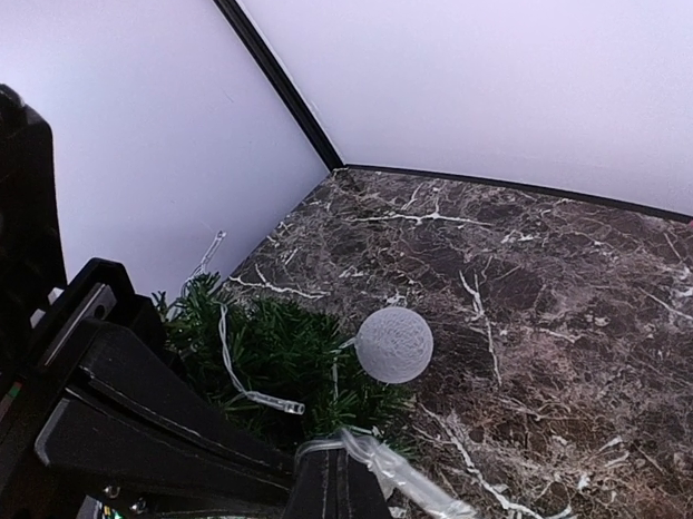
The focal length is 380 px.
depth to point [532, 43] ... 36.9 cm.
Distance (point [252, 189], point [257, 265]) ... 18.2 cm.
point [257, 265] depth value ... 74.4 cm.
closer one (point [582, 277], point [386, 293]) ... Point [582, 277].
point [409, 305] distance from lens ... 48.5 cm.
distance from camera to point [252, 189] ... 81.3 cm.
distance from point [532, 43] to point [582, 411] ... 40.3 cm.
